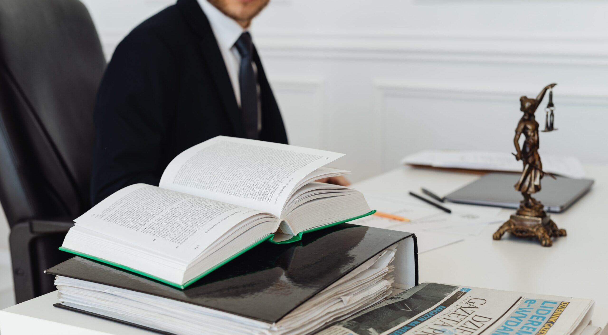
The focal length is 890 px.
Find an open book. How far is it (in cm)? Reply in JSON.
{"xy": [215, 209], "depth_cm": 93.3}
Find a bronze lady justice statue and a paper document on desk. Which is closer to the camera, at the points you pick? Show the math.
Bronze lady justice statue: pixel (530, 181), depth ≈ 121.9 cm
Paper document on desk: pixel (492, 162), depth ≈ 178.2 cm
Compare the depths: 121.9 < 178.2
Answer: bronze lady justice statue
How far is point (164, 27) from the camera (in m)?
1.661
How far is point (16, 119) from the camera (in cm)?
146.6
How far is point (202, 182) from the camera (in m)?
1.026
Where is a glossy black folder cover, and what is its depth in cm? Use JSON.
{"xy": [262, 272], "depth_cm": 87.8}
